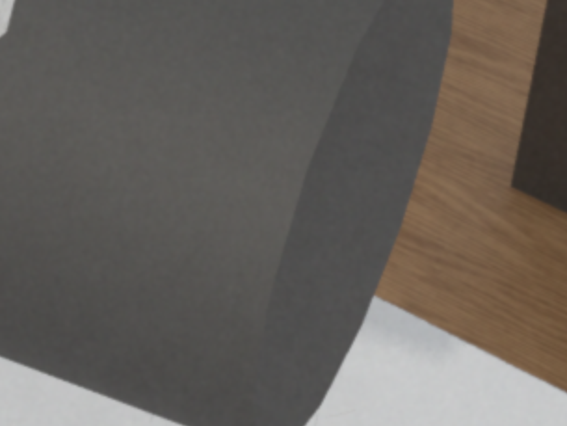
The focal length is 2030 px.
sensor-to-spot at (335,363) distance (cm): 35.0
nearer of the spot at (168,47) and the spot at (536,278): spot at (168,47)
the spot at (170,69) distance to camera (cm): 28.9
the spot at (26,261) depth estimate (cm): 29.9
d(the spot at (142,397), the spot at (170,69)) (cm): 5.5
